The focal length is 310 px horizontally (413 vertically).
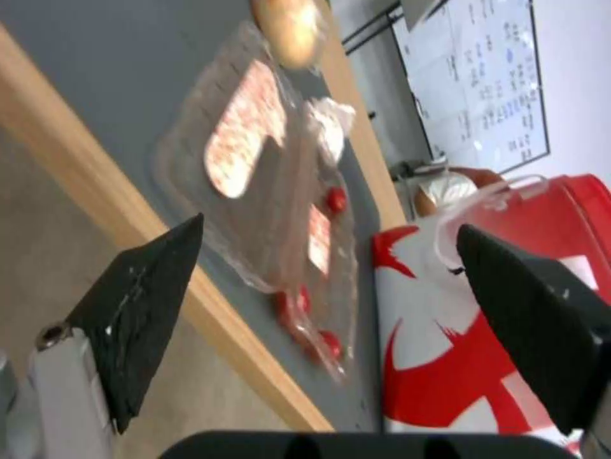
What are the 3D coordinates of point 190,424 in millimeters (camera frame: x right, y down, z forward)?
(-363, 466, 980)

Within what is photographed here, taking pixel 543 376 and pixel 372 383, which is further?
pixel 372 383

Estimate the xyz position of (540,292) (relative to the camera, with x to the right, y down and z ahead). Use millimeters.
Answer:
(61, 12, 79)

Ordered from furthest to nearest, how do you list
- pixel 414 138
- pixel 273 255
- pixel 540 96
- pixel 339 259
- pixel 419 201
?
pixel 414 138, pixel 540 96, pixel 419 201, pixel 339 259, pixel 273 255

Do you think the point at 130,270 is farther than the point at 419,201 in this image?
No

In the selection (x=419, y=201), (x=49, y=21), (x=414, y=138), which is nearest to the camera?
(x=49, y=21)

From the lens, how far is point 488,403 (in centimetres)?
31.4

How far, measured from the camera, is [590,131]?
265.2 cm

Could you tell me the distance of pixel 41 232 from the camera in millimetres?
759

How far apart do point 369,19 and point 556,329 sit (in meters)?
3.088

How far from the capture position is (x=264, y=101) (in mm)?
276

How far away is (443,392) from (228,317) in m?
0.264

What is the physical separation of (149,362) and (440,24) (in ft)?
10.234

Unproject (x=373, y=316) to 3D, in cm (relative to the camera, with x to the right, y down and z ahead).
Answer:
(10.0, 9.4, 44.8)

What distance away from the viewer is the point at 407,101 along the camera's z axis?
3198 mm

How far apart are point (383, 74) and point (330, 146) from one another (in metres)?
3.016

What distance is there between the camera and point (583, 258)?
11.30 inches

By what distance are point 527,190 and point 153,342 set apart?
0.415 m

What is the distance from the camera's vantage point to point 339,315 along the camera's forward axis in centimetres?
29.3

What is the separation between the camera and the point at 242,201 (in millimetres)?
229

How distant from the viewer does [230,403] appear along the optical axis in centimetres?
114.7

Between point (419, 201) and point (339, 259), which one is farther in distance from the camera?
point (419, 201)
